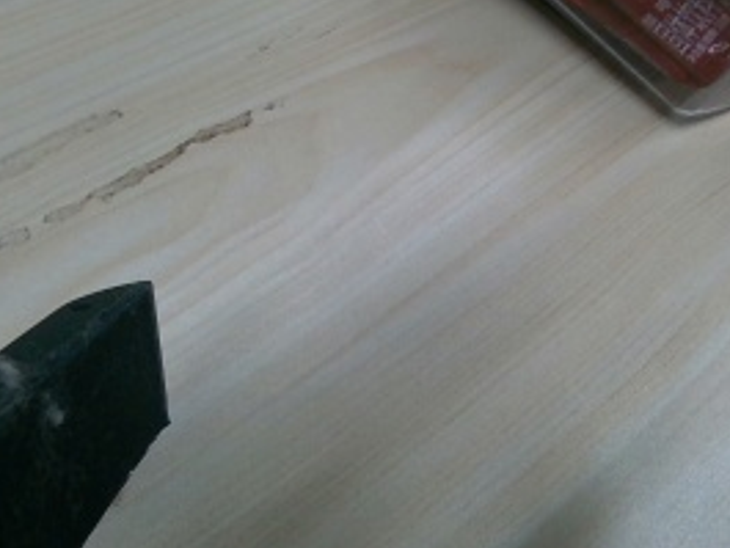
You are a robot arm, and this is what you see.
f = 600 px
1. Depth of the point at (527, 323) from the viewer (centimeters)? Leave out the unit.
13.9
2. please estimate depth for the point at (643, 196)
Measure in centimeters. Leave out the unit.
15.6
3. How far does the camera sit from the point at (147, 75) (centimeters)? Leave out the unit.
18.2
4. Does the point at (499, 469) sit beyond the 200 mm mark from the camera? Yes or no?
no
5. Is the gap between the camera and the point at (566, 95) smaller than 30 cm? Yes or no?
yes
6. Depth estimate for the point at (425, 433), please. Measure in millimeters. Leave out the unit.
128
